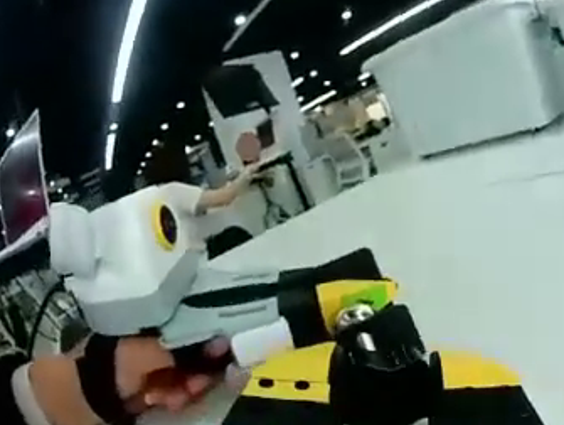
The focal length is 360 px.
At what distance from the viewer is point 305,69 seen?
4632mm

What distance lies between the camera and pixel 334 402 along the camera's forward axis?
0.285 ft

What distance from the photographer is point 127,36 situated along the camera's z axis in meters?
2.92

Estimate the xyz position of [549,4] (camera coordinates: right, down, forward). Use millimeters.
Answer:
(435, -361, 399)

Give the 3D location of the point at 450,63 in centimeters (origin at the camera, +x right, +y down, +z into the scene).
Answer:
(33.2, -30.7, 61.8)

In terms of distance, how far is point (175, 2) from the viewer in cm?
315.4

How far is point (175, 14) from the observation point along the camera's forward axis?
3344 mm

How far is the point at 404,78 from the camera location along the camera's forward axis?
727mm

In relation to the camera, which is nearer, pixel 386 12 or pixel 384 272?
pixel 384 272

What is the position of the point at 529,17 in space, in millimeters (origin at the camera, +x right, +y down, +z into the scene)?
(451, -377, 480)

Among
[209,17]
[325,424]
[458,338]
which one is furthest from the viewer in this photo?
[209,17]

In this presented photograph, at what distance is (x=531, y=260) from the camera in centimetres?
18.6

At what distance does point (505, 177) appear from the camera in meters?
0.38

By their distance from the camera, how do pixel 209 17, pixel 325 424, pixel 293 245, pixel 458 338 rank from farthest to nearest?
pixel 209 17, pixel 293 245, pixel 458 338, pixel 325 424

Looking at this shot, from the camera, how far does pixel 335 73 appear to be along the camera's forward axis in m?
4.54

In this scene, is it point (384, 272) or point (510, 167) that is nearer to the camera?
point (384, 272)

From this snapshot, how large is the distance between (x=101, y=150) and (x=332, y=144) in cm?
368.1

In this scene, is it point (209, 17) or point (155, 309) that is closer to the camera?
point (155, 309)

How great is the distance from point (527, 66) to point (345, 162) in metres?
2.73

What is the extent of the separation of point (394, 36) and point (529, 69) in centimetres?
434.8

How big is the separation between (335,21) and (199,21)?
1.94 metres

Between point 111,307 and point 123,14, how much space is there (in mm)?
3539

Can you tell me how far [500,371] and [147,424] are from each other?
220mm
